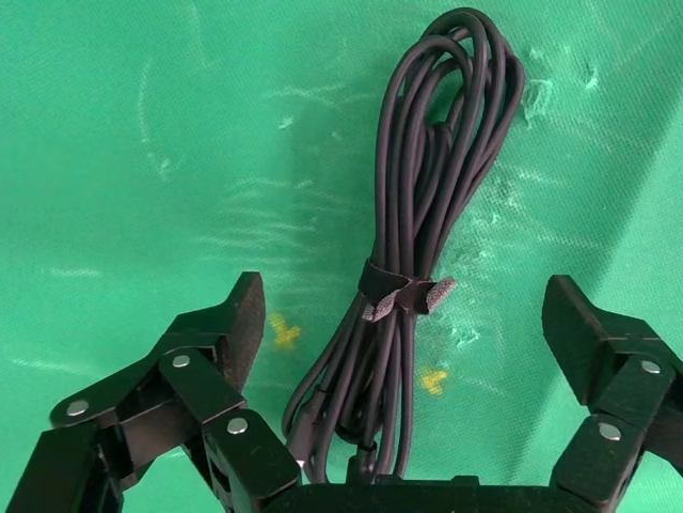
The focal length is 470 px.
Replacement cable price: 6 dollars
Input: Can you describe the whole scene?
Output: A coiled dark cable, held together by a strap around its middle, rests on a worn green surface with pale scuffs and a couple of yellow marks. Black jointed gripper fingers reach in from the lower left and lower right, on either side of the cable.
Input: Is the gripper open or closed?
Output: It is open.
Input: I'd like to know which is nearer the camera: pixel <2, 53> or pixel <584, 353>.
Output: pixel <584, 353>
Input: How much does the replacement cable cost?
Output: The replacement cable costs 6 dollars.
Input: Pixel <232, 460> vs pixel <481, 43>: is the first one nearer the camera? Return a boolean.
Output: true
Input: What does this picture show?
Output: A bundled dark cable lies on a green surface between the two black fingers of a gripper.
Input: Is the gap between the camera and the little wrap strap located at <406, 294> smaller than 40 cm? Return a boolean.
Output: true
